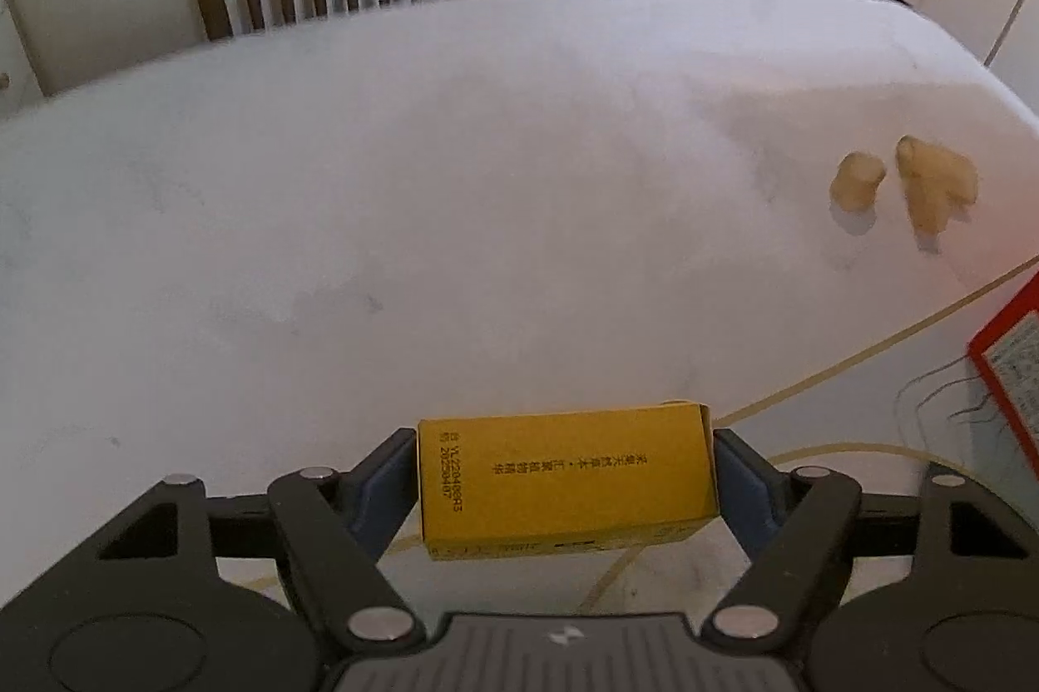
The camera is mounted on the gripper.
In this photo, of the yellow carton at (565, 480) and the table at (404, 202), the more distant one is the table.
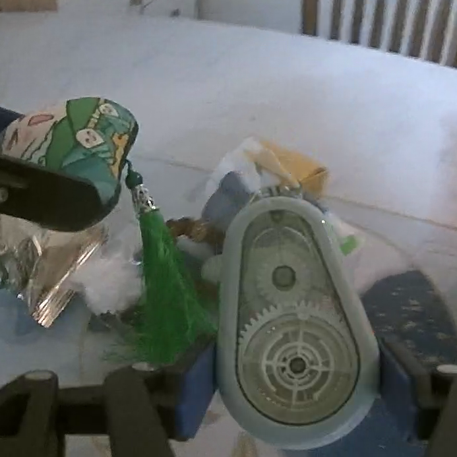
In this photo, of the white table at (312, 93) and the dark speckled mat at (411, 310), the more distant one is the white table.
